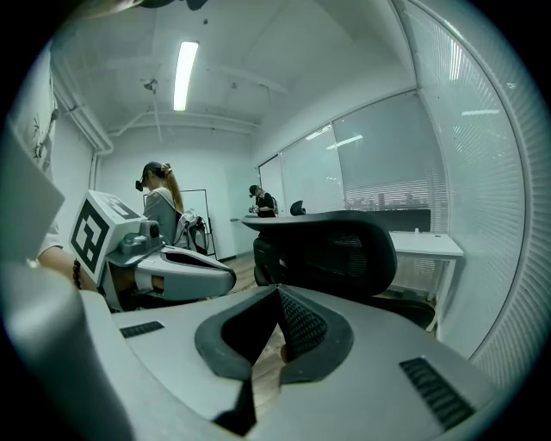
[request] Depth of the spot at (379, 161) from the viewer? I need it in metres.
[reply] 1.24m
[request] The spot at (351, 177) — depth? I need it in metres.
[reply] 1.56m
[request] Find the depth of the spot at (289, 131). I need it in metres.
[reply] 2.28m
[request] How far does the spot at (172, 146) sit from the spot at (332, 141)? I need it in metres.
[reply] 3.46m
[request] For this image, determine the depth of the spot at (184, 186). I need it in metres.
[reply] 2.56m
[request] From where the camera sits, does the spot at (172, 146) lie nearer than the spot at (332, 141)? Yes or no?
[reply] No
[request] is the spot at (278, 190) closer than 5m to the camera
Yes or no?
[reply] Yes
